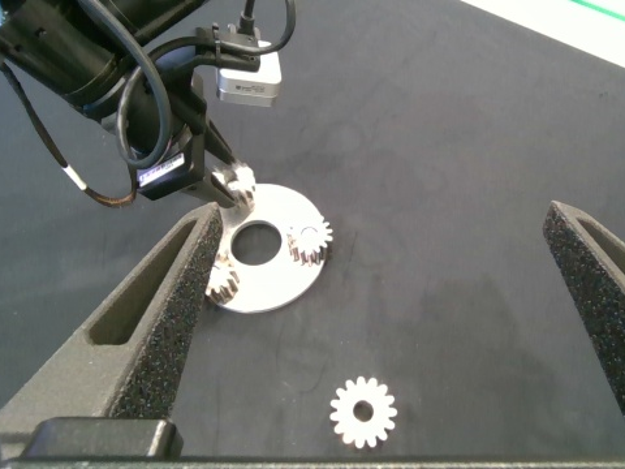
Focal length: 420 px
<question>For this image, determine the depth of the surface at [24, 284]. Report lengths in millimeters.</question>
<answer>Maybe 423 millimeters.</answer>
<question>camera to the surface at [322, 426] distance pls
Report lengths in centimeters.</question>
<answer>34.4 centimeters.</answer>
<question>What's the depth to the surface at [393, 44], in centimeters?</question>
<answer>Roughly 57.0 centimeters.</answer>
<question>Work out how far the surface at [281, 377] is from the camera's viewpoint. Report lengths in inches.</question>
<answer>The surface at [281, 377] sits about 14.4 inches away.</answer>
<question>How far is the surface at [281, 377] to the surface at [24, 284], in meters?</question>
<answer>They're about 0.266 meters apart.</answer>
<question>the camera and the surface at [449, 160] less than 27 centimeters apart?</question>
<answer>no</answer>
